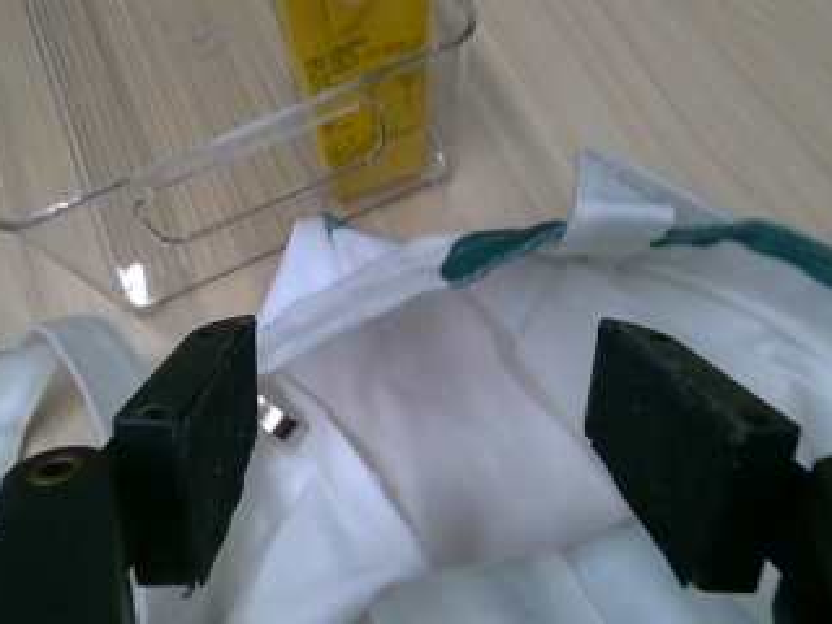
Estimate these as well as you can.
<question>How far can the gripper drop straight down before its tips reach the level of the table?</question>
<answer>10.5 cm</answer>
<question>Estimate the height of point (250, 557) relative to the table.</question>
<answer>2.6 cm</answer>
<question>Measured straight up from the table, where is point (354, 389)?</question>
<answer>2.2 cm</answer>
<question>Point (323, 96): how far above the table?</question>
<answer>8.0 cm</answer>
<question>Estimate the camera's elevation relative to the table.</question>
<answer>21.3 cm</answer>
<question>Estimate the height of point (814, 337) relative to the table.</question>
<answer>5.0 cm</answer>
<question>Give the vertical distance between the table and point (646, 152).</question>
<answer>0.0 cm</answer>
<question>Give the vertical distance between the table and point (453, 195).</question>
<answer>0.0 cm</answer>
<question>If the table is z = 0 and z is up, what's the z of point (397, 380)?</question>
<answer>2.1 cm</answer>
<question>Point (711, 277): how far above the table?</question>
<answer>5.4 cm</answer>
